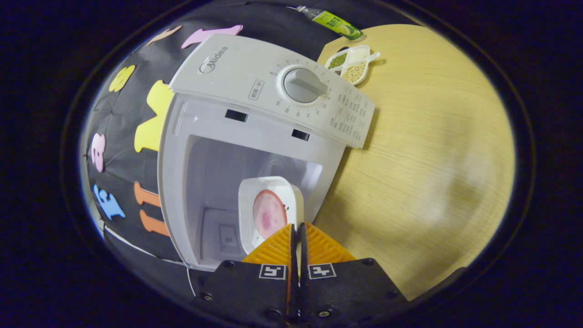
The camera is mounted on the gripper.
ok so pixel (317, 238) and pixel (356, 84), which one is further away from the camera in this shot
=> pixel (356, 84)
what is distance between the control panel at (292, 96) and the microwave at (255, 77)
Report lengths in centimeters. Round it. Leave out the unit.
=> 4
What is the Euclidean distance between pixel (356, 84) and pixel (348, 69)? Report lengths in centimeters. Round it. Leave out the unit.
=> 7
